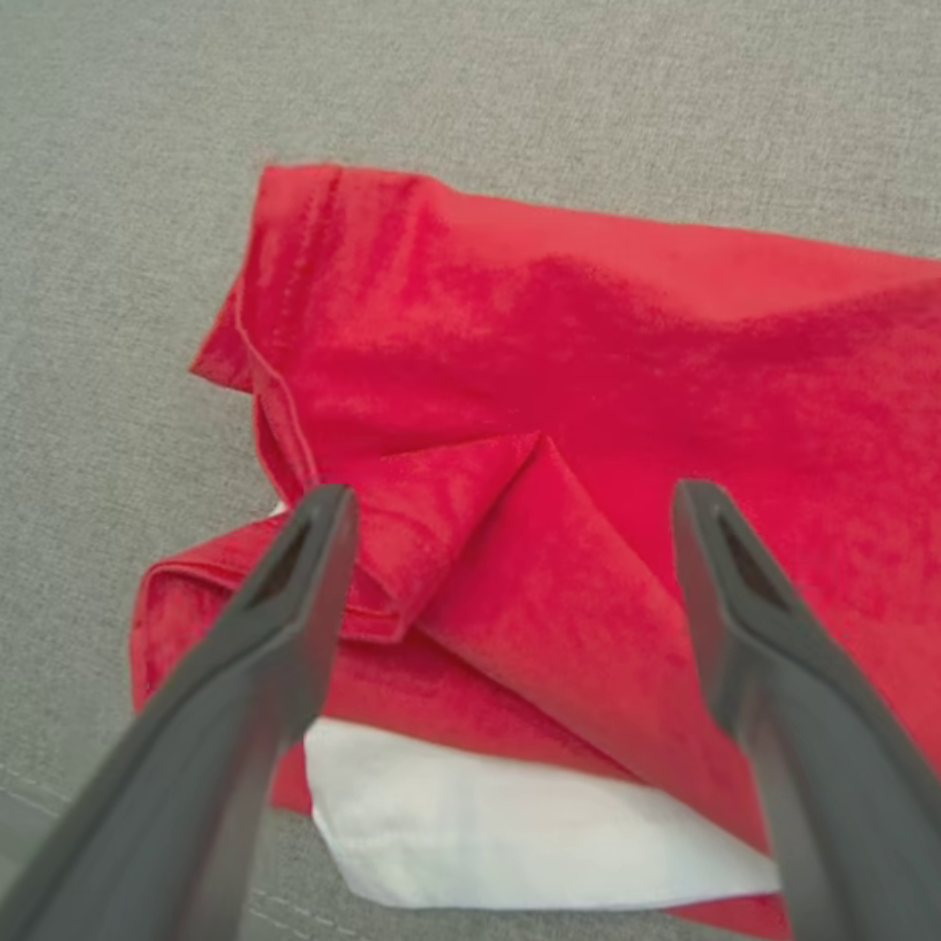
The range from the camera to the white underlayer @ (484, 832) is 0.175 m.
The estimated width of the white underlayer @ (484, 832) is 0.031 m.
